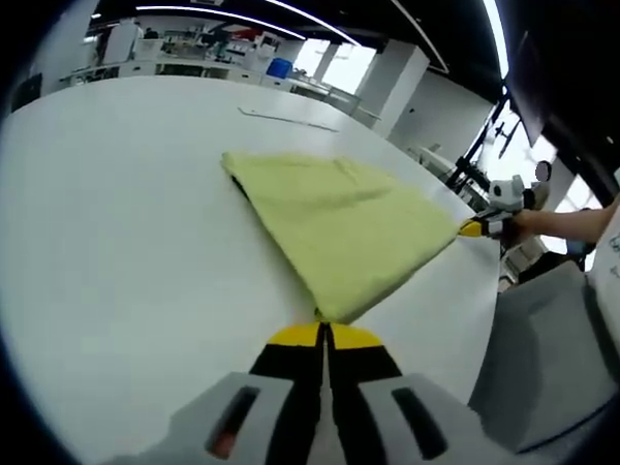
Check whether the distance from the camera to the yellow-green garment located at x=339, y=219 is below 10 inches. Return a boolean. true
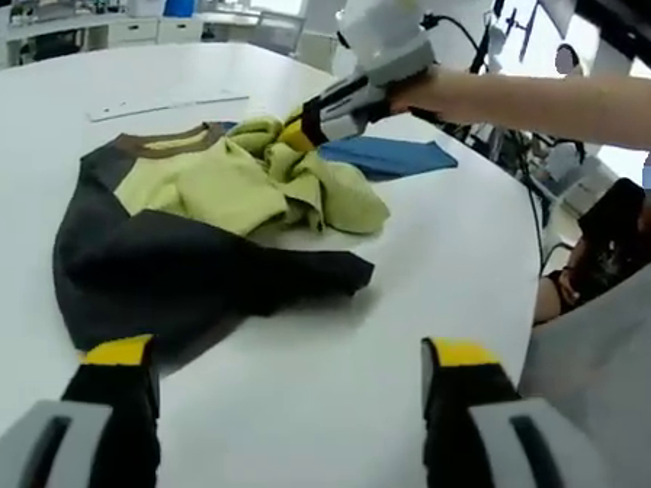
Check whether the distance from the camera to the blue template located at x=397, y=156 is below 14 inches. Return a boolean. false
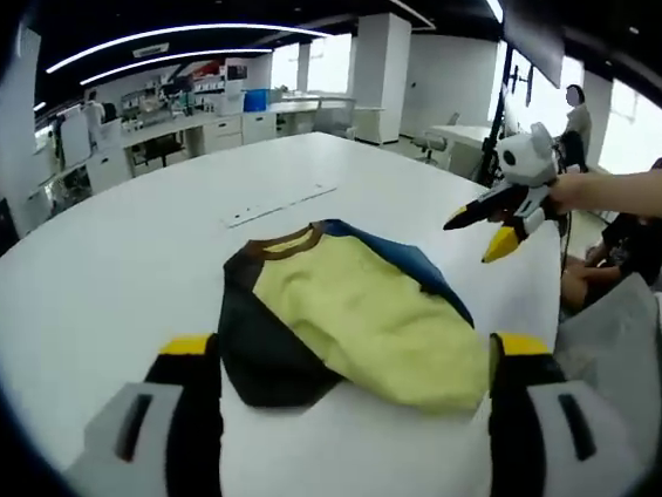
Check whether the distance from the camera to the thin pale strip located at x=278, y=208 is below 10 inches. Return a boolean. false
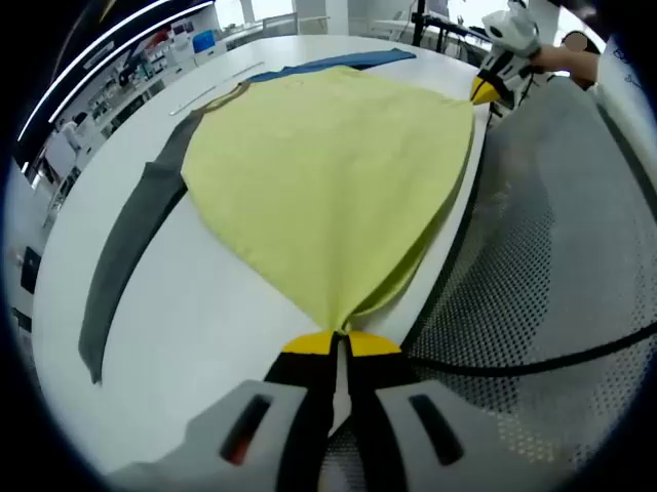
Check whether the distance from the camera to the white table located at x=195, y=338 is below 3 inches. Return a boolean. false
